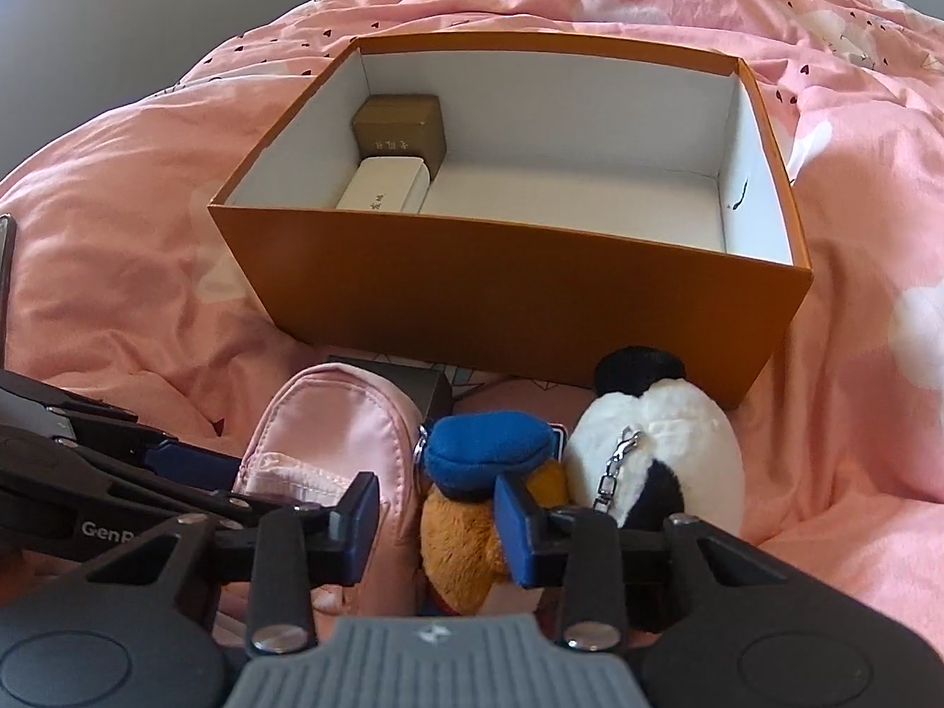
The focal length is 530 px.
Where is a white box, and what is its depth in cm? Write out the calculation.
Position in the image: (387, 186)
Edges: (350, 181), (429, 186)
Size in pixels = sqrt((429 - 350)**2 + (186 - 181)**2) = 79 px
True size ~ 6.1 cm
Distance = focal length * true size / size in pixels = 530 * 6.1 / 79 = 40.9 cm
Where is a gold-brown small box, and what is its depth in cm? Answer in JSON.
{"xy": [401, 126], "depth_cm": 37.7}
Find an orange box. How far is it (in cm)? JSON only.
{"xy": [504, 299], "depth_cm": 25.2}
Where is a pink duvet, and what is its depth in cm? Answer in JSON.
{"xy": [872, 165], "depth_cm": 26.1}
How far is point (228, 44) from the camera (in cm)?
56.3
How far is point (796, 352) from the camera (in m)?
0.245
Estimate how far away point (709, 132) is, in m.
0.341
